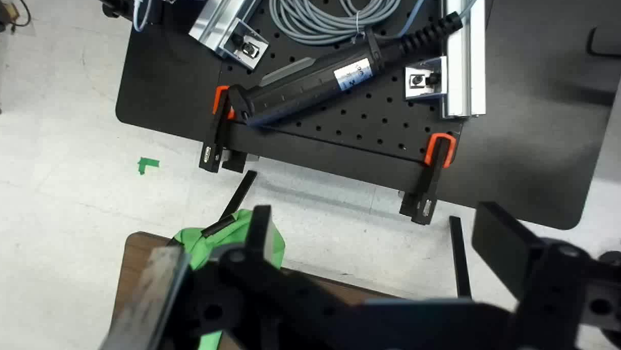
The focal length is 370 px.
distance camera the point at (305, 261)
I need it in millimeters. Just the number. 1190
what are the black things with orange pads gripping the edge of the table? they look like clamps holding the perforated board to the table.
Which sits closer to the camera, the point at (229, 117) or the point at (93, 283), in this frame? point at (229, 117)
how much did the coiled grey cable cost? can't tell from the photo
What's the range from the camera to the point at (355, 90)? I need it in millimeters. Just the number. 460
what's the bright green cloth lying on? a brown wooden seat or tabletop
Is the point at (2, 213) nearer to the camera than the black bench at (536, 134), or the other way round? black bench at (536, 134)
